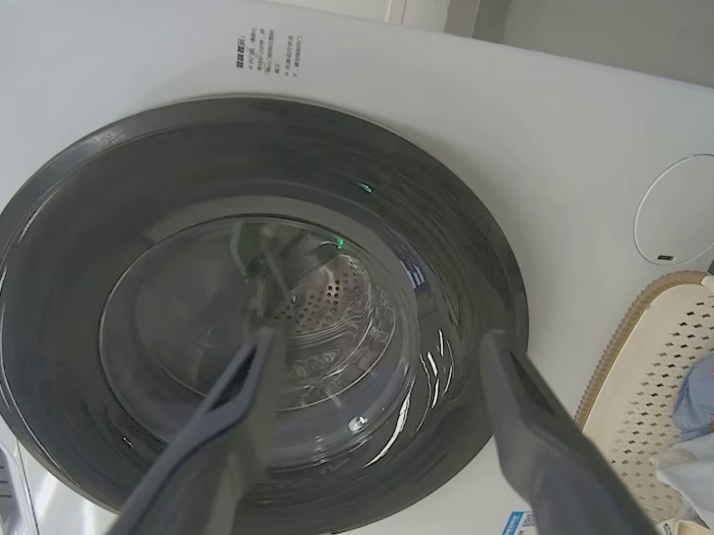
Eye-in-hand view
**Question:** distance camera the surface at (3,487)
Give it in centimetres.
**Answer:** 50.0 centimetres.

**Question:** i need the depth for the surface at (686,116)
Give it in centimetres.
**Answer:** 40.3 centimetres.

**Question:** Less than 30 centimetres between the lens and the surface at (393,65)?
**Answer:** No.

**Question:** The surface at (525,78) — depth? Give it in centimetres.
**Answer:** 37.2 centimetres.

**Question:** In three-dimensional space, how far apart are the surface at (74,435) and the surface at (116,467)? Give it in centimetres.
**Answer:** 5.4 centimetres.

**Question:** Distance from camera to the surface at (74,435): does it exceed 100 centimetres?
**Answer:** No.

